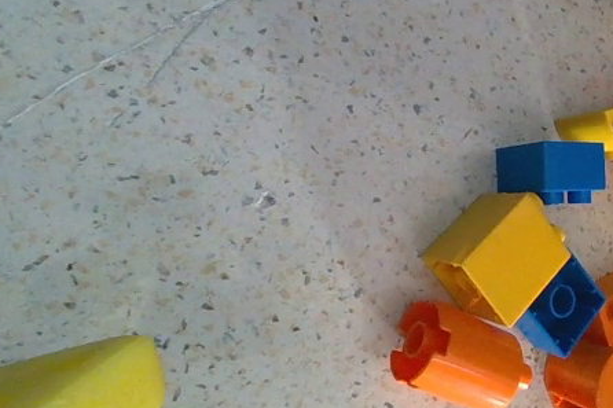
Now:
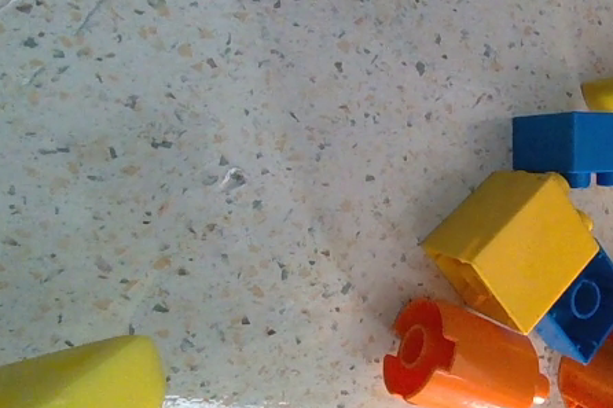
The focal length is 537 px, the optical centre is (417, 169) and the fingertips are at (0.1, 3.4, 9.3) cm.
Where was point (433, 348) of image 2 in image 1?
[431, 339]
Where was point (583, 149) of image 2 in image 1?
[553, 171]
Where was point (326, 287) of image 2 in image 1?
[341, 291]
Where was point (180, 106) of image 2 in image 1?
[225, 142]
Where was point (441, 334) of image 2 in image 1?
[438, 326]
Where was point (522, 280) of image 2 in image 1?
[505, 281]
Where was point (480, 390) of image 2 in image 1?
[472, 375]
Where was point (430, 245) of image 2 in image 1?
[428, 256]
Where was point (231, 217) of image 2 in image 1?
[264, 232]
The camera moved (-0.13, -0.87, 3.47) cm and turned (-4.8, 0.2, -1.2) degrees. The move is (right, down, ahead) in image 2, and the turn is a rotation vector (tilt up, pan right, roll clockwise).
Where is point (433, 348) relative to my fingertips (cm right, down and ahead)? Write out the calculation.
Same point in image 1: (431, 339)
Lens distortion: small
Corrected for the turn = (431, 339) rotated by (4.8, -0.2, 1.2) degrees = (426, 291)
Parallax in y = 291 − 348 = -57 px
Pixels from centre = 291 − 169 = 122 px
Depth = (focal length × move down − pixels from centre × move ahead) / parallax = (537 × (-0.87) − 122 × 3.47) / (-57) = (-467.19 − 423.34) / (-57) = -890.53 / (-57) = 15.6 cm
Right of the camera = (x − centre x) × depth / focal length = (433 − 417) × 15.6 / 537 = 0.5 cm
Down from the camera = (y − centre y) × depth / focal length = (348 − 169) × 15.6 / 537 = 5.2 cm
From the fingertips = (right, down, depth) − fingertips = (0.5, 5.2, 15.6) − (0.1, 3.4, 9.3) = (0.4, 1.8, 6.3) cm
If I closed now, would that point be between the fingertips? no
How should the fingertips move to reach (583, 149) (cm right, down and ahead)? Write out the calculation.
Same point in image 1: (553, 171)
Lens distortion: small
Corrected for the turn = (553, 171) rotated by (4.8, -0.2, 1.2) degrees = (552, 129)
Parallax in x = 552 − 583 = -31 px
Pixels from centre = 552 − 417 = 135 px
Depth = (focal length × move right − pixels from centre × move ahead) / parallax = (537 × (-0.13) − 135 × 3.47) / (-31) = (-69.81 − 468.45) / (-31) = -538.26 / (-31) = 17.4 cm
Right of the camera = (x − centre x) × depth / focal length = (583 − 417) × 17.4 / 537 = 5.4 cm
Down from the camera = (y − centre y) × depth / focal length = (149 − 169) × 17.4 / 537 = -0.6 cm
From the fingertips = (right, down, depth) − fingertips = (5.4, -0.6, 17.4) − (0.1, 3.4, 9.3) = (5.3, -4.0, 8.1) cm
If I closed now, would that point be between the fingertips? no
